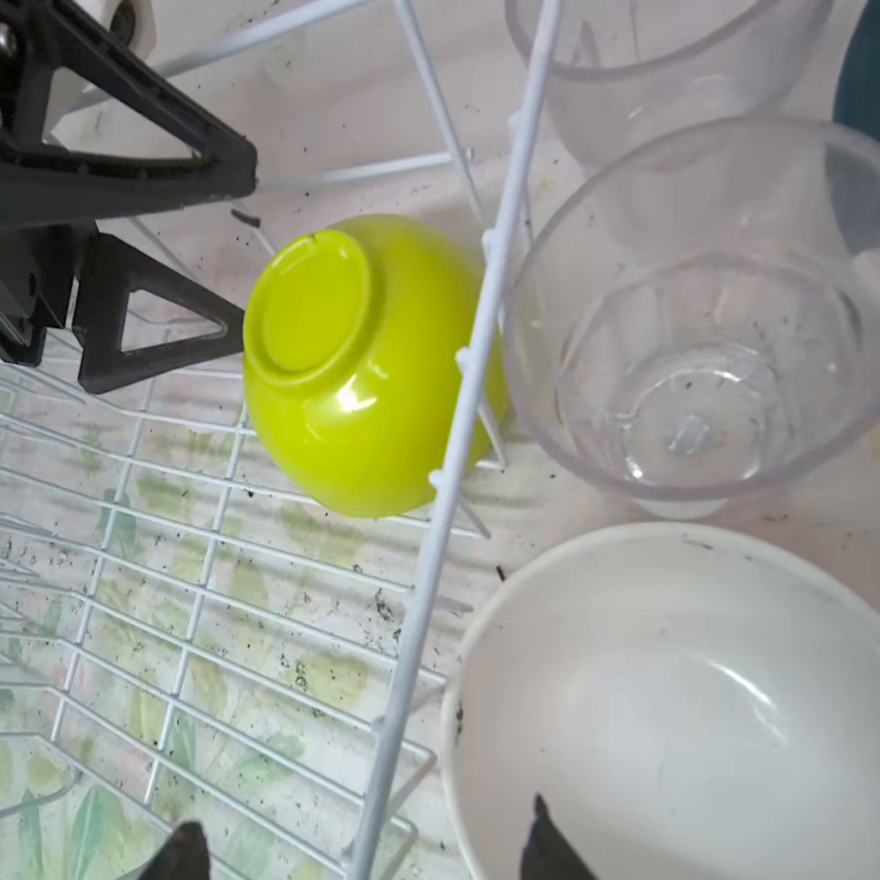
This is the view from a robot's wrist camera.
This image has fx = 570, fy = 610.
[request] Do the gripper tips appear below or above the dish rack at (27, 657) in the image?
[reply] below
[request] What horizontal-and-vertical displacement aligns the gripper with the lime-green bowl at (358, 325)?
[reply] 0.1 centimeters right and 5.8 centimeters up
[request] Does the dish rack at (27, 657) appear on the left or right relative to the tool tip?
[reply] left
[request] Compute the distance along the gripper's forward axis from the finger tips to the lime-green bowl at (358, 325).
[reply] 12.8 centimeters
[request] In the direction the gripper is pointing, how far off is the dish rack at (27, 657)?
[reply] 24.6 centimeters
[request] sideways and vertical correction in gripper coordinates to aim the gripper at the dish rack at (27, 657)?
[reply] 21.8 centimeters left and 15.7 centimeters down
